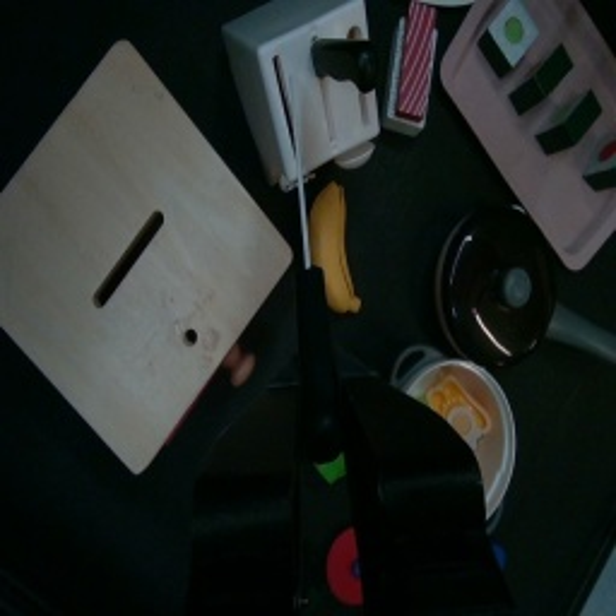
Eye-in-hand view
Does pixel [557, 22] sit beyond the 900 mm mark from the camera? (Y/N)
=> N
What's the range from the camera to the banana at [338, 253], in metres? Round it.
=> Maybe 0.34 m.
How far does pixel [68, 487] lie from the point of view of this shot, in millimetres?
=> 342 mm from the camera.
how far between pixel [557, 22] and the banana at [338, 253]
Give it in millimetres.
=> About 296 mm.
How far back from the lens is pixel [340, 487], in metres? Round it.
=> It's 0.37 m away.
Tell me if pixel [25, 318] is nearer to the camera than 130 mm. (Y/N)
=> N
